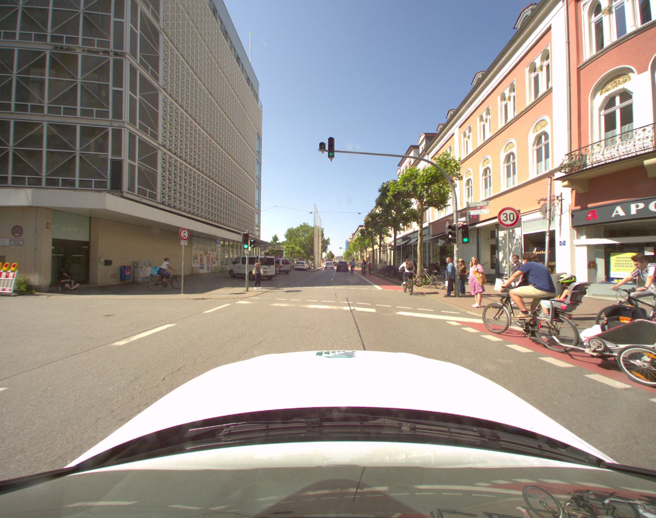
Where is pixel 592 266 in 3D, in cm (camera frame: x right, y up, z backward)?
(1113, -38, -1052)

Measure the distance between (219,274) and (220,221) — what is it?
18.9 ft

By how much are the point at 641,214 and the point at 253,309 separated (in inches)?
547

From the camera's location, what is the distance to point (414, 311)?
291 inches

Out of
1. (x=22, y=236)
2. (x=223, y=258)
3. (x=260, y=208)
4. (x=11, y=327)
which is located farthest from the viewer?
(x=260, y=208)

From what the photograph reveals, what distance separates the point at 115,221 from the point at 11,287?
5.48m

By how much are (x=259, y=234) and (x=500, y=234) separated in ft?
109

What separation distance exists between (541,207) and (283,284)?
1491 centimetres

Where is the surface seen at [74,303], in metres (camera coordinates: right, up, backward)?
(-9.85, -1.72, -9.38)

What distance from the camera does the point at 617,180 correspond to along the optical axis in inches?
365

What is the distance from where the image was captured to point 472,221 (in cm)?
1869

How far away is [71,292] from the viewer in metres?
12.1

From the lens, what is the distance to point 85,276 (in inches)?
622

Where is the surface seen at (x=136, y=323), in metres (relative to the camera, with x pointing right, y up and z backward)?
(-5.00, -1.67, -6.25)

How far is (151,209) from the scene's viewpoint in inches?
575

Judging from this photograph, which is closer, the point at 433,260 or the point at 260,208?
the point at 433,260

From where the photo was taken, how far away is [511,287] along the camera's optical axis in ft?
16.0

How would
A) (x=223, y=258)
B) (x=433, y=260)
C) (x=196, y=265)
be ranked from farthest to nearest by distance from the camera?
(x=223, y=258) > (x=433, y=260) > (x=196, y=265)

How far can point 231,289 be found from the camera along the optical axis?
45.6ft

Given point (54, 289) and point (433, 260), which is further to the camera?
point (433, 260)

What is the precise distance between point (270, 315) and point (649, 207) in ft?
44.0

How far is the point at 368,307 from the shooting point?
25.9 feet

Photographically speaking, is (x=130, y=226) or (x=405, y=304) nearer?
(x=405, y=304)
